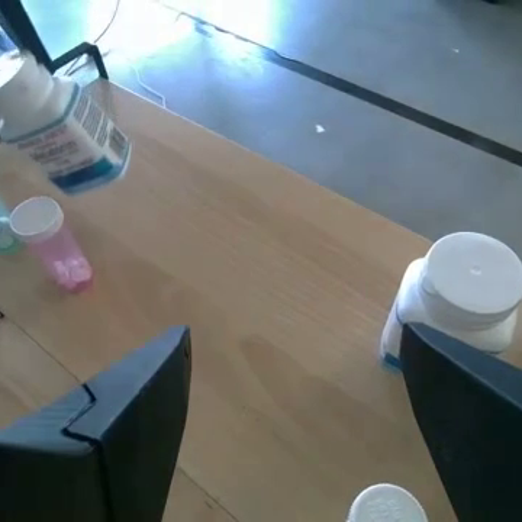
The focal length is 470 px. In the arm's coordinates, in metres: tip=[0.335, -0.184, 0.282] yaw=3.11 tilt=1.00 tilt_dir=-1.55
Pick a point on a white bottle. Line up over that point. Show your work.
White bottle: pixel (463, 283)
Going straight down, the gripper lands at: (304, 476)
Offset right in the image: about 0.064 m
Offset up in the image: about 0.051 m
Image right, in the arm's axes = (cos(yaw), sin(yaw)) = (cos(3.11), sin(3.11)) = (-1.000, 0.032)
Image up, in the arm's axes = (-sin(yaw), cos(yaw)) = (-0.032, -1.000)
Move = offset right * image right + offset up * image up = 0.064 * (-1.000, 0.032) + 0.051 * (-0.032, -1.000) = (-0.066, -0.049) m
New position = tip + move = (0.335, -0.184) + (-0.066, -0.049) = (0.269, -0.233) m
Length of the move = sqrt((-0.066)^2 + (-0.049)^2) = 0.082 m
Lined up before the move (within 0.02 m)? 0.082 >= 0.02, so no
